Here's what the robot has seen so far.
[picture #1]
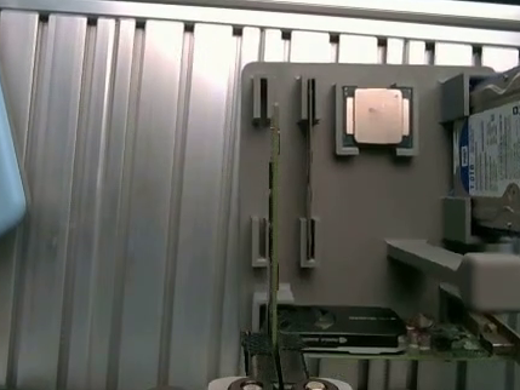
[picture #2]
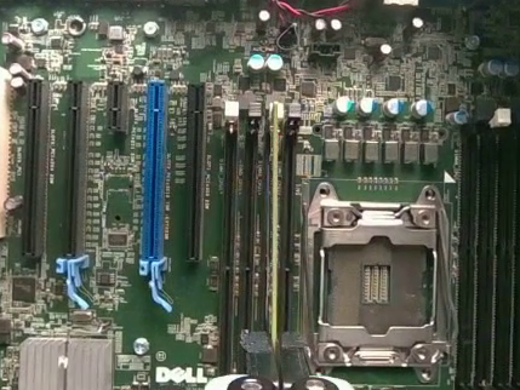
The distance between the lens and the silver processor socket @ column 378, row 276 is 25 cm.
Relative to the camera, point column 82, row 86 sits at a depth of 24 cm.
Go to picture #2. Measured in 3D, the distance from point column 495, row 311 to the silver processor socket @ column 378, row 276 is 6 cm.
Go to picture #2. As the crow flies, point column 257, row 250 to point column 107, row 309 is 8 cm.
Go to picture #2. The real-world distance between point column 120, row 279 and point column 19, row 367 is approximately 7 cm.
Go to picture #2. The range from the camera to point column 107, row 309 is 25 cm.
